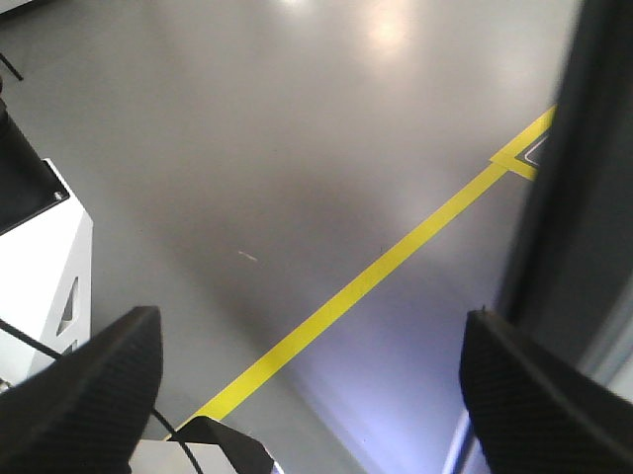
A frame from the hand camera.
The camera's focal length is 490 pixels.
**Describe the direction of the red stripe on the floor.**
The stripe on the floor is yellow, not red, and it runs diagonally from lower left to upper right.

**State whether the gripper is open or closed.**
It is open.

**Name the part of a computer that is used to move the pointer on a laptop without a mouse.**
The touchpad

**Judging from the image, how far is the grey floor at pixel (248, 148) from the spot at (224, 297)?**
Roughly 0.65 m.

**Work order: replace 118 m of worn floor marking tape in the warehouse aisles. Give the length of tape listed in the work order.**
The work order lists 118 m of tape.

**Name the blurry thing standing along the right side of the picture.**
A dark upright post

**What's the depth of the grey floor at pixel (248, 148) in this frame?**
Roughly 1.78 m.

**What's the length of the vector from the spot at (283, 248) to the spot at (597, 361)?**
Roughly 1.26 m.

